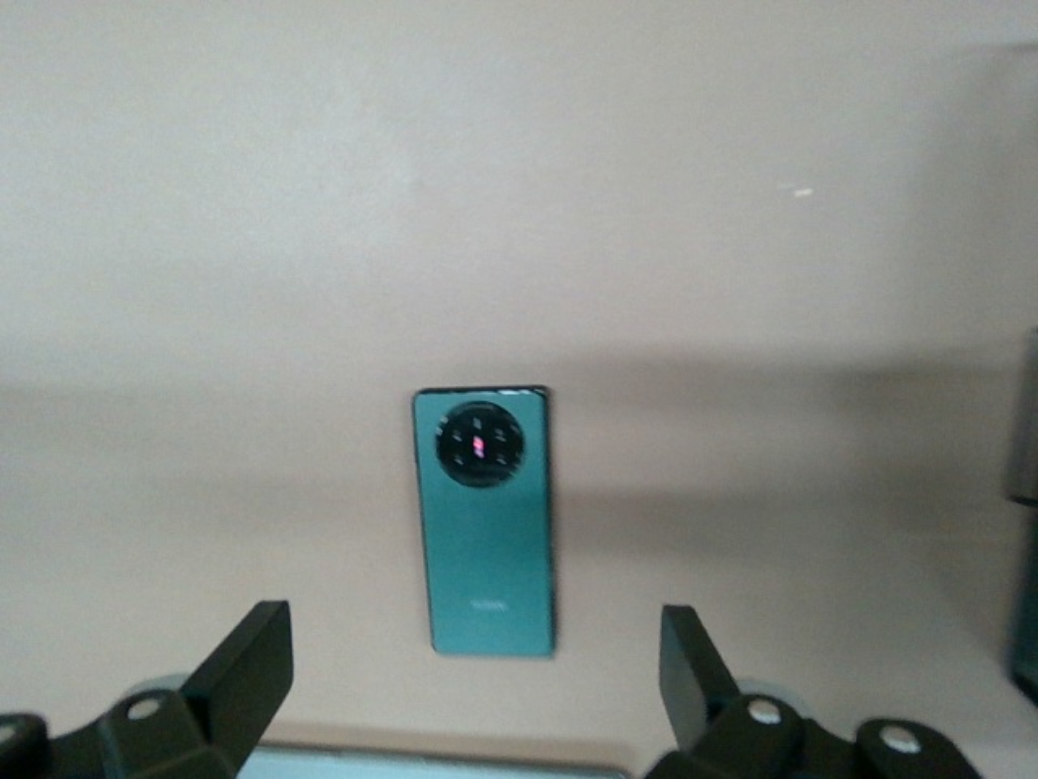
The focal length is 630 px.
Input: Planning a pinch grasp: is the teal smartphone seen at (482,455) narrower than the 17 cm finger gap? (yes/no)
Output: yes
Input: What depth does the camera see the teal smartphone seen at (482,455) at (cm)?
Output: 33.1 cm
